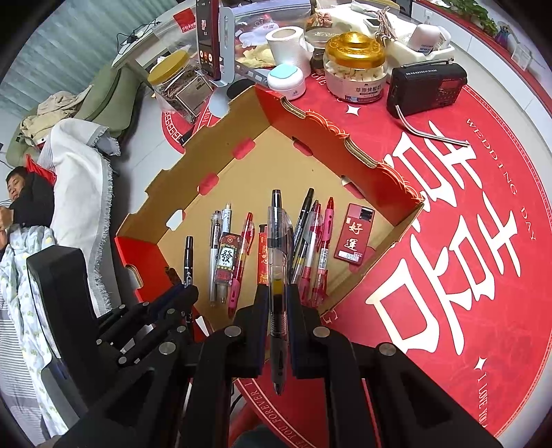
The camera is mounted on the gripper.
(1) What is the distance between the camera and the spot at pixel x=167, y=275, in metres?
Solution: 0.288 metres
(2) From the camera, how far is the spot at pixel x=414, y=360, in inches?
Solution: 7.7 inches
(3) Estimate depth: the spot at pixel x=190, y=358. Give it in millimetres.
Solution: 64 millimetres
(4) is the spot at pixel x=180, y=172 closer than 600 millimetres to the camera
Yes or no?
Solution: Yes
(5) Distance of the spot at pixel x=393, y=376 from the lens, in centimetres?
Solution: 4.9 centimetres
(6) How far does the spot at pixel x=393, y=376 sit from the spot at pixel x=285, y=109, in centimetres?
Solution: 26.1 centimetres
